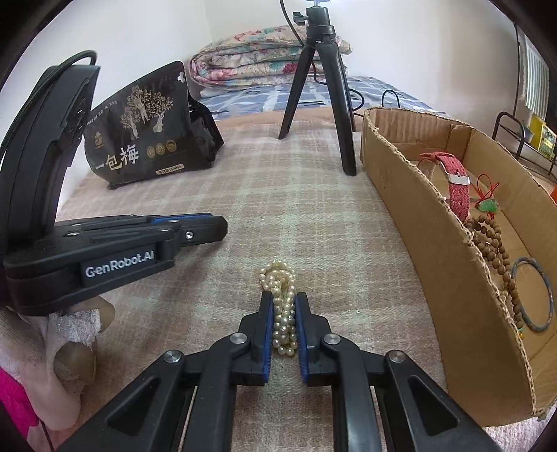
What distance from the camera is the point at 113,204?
0.24m

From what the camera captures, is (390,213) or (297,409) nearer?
(297,409)

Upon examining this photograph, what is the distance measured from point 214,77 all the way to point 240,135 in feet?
2.54

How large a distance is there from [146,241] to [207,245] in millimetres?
84

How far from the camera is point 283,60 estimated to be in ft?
2.34

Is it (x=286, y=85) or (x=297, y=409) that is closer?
(x=297, y=409)

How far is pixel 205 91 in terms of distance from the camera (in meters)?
0.81

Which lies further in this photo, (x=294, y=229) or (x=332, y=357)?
(x=294, y=229)

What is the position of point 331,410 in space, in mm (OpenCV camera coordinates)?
(25, 83, 79)

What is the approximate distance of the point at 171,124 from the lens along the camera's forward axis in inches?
8.10

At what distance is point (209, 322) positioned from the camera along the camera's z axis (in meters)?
0.12

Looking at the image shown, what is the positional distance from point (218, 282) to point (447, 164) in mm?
170

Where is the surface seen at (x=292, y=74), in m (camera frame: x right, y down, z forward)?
(0.056, -0.770, 0.762)

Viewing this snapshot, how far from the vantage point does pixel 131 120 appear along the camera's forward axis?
20.3 centimetres

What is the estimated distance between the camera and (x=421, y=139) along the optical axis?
18.7 cm

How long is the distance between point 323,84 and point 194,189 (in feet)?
2.72

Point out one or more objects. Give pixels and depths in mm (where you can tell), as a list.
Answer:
- bunched cream pearl necklace (282, 306)
- brown cardboard box (435, 243): 87 mm

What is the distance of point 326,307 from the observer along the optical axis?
0.381 ft
